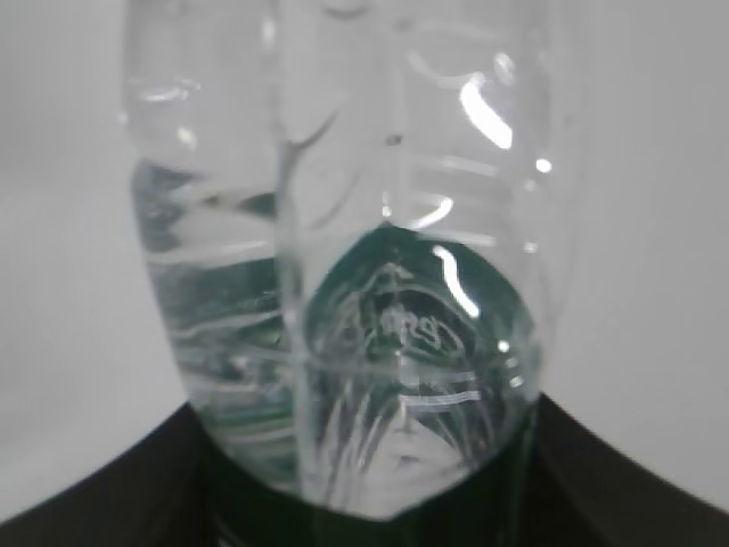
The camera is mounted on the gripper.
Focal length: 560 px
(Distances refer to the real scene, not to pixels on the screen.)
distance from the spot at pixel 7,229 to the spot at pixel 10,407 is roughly 6.3 cm
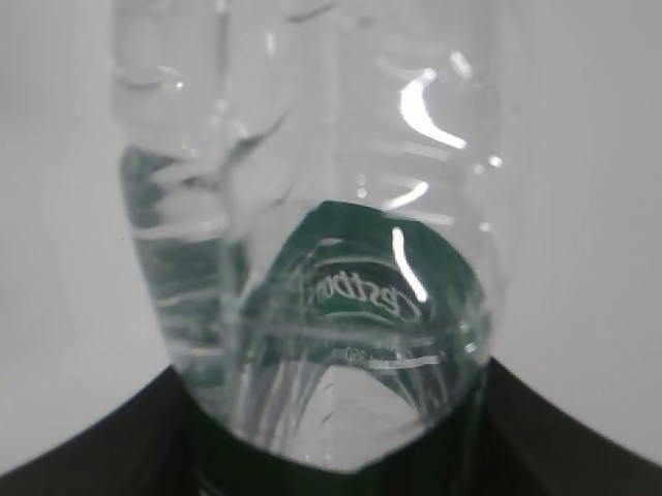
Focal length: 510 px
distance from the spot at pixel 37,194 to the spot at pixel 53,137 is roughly 2.7 cm
